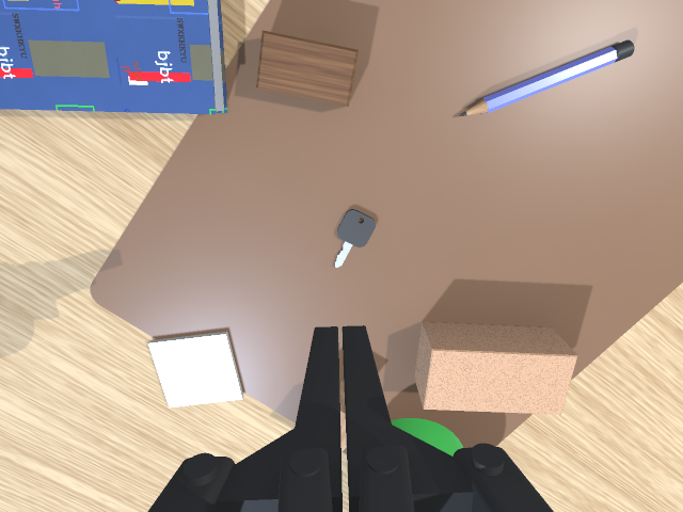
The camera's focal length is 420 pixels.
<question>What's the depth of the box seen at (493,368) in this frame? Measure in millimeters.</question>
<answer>Approximately 289 millimeters.</answer>
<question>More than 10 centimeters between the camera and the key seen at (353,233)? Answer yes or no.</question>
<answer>Yes.</answer>
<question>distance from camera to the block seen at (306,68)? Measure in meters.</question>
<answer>Approximately 0.24 meters.</answer>
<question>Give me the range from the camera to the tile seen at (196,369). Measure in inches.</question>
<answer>Approximately 13 inches.</answer>
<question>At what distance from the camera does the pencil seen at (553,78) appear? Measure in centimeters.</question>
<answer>Approximately 25 centimeters.</answer>
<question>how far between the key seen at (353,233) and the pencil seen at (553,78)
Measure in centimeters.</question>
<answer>Approximately 15 centimeters.</answer>
